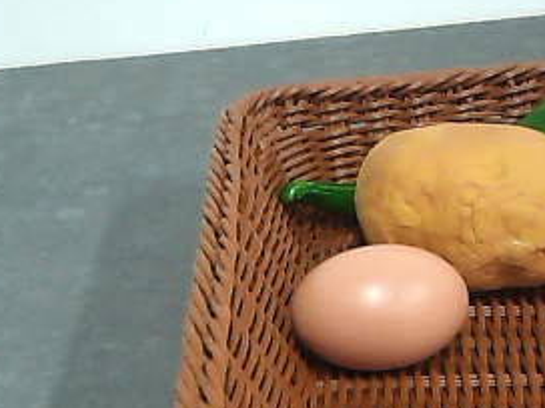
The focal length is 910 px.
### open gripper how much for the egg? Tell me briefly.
My estimate is 5.8 centimeters.

